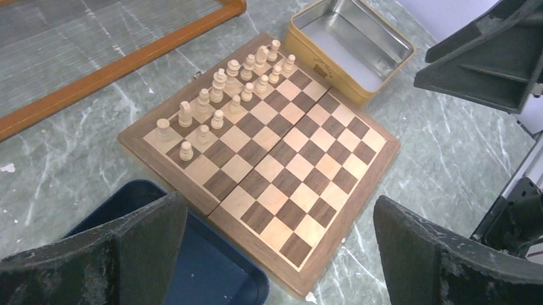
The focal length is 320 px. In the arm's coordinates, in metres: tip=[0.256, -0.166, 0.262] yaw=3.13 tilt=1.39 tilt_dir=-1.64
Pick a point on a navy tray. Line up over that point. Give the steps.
Navy tray: pixel (219, 284)
Going straight down, the gripper lands at: (216, 276)
Gap right in the picture ≈ 0.004 m
Gap up in the picture ≈ -0.009 m
Picture right, in the arm's axes = (cos(yaw), sin(yaw)) = (cos(3.13), sin(3.13)) = (-1.000, 0.012)
Picture up, in the arm's axes = (-sin(yaw), cos(yaw)) = (-0.012, -1.000)
Move = gap right * picture right + gap up * picture up = 0.004 * (-1.000, 0.012) + (-0.009) * (-0.012, -1.000) = (-0.004, 0.009) m
Goal = tip + move = (0.256, -0.166) + (-0.004, 0.009) = (0.252, -0.157) m
Distance to move = sqrt((-0.004)^2 + 0.009^2) = 0.010 m
Lined up to begin with (within 0.02 m)? 0.010 < 0.02, so yes
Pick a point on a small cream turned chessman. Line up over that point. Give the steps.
Small cream turned chessman: pixel (184, 107)
Going straight down, the gripper lands at: (216, 276)
Gap right in the picture ≈ -0.065 m
Gap up in the picture ≈ 0.175 m
Picture right, in the arm's axes = (cos(yaw), sin(yaw)) = (cos(3.13), sin(3.13)) = (-1.000, 0.012)
Picture up, in the arm's axes = (-sin(yaw), cos(yaw)) = (-0.012, -1.000)
Move = gap right * picture right + gap up * picture up = -0.065 * (-1.000, 0.012) + 0.175 * (-0.012, -1.000) = (0.063, -0.176) m
Goal = tip + move = (0.256, -0.166) + (0.063, -0.176) = (0.319, -0.342) m
Distance to move = sqrt(0.063^2 + (-0.176)^2) = 0.187 m
Lined up to begin with (within 0.02 m)? 0.187 >= 0.02, so no
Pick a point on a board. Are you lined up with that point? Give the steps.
Board: pixel (205, 176)
Going straight down, the gripper lands at: (216, 276)
Gap right in the picture ≈ -0.028 m
Gap up in the picture ≈ 0.109 m
Picture right, in the arm's axes = (cos(yaw), sin(yaw)) = (cos(3.13), sin(3.13)) = (-1.000, 0.012)
Picture up, in the arm's axes = (-sin(yaw), cos(yaw)) = (-0.012, -1.000)
Move = gap right * picture right + gap up * picture up = -0.028 * (-1.000, 0.012) + 0.109 * (-0.012, -1.000) = (0.027, -0.109) m
Goal = tip + move = (0.256, -0.166) + (0.027, -0.109) = (0.283, -0.275) m
Distance to move = sqrt(0.027^2 + (-0.109)^2) = 0.112 m
Lined up (within 0.02 m)? 0.112 >= 0.02, so no
